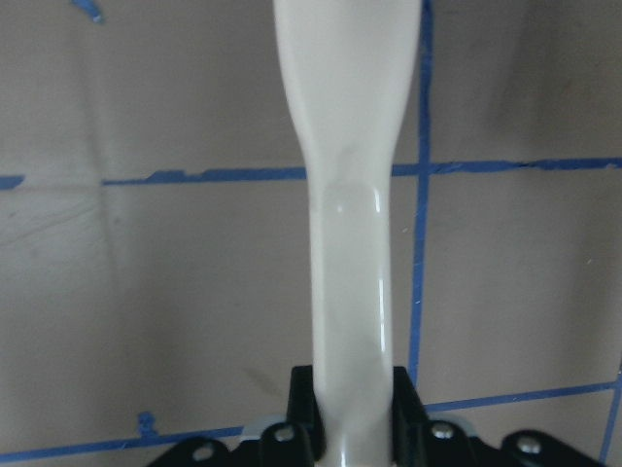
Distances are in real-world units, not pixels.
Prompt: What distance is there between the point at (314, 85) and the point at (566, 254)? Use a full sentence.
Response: The real-world distance between the point at (314, 85) and the point at (566, 254) is approximately 37.8cm.

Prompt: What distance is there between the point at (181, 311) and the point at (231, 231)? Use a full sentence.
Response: The real-world distance between the point at (181, 311) and the point at (231, 231) is approximately 8.0cm.

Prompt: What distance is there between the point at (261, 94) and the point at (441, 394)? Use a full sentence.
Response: The real-world distance between the point at (261, 94) and the point at (441, 394) is approximately 32.5cm.

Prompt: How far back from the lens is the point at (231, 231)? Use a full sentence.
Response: Along the camera's viewing axis, the point at (231, 231) is 35.8cm out.

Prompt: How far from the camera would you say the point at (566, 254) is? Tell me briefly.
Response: The point at (566, 254) lies at roughly 41.9cm from the camera.

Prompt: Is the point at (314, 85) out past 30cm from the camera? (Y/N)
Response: N.

